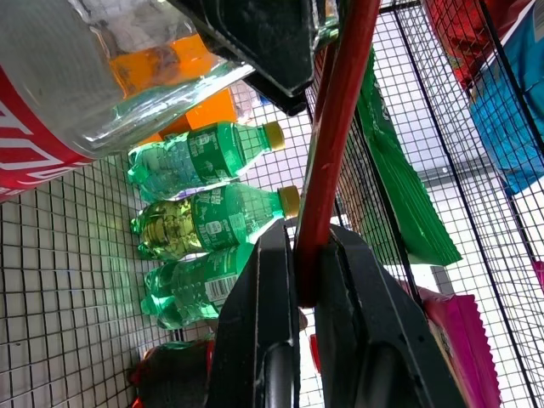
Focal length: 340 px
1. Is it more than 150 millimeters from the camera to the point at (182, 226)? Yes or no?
Yes
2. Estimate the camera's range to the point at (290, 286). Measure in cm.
6.9 centimeters
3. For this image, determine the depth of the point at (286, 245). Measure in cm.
8.3 centimeters
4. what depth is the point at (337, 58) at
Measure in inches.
2.8 inches
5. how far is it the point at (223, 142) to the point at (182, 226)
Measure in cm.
9.0 centimeters
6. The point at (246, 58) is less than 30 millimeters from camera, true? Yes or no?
No
